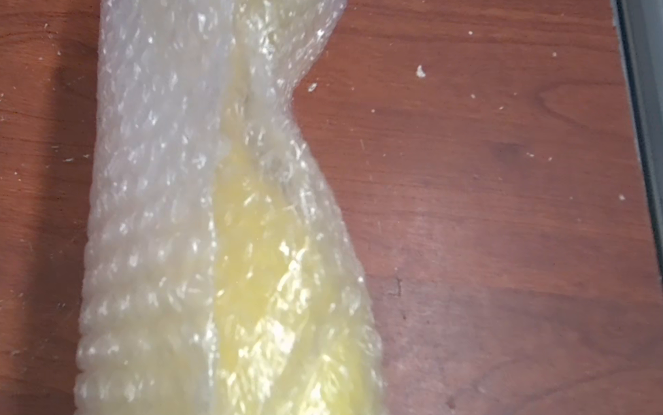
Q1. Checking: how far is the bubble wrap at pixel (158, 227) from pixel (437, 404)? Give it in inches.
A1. 6 in

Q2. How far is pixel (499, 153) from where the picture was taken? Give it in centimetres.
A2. 24 cm

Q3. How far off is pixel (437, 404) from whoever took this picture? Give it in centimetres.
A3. 19 cm

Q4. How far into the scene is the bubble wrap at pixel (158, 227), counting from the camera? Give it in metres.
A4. 0.10 m

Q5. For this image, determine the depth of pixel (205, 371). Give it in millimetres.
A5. 87 mm

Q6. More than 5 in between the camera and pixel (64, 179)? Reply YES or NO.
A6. YES

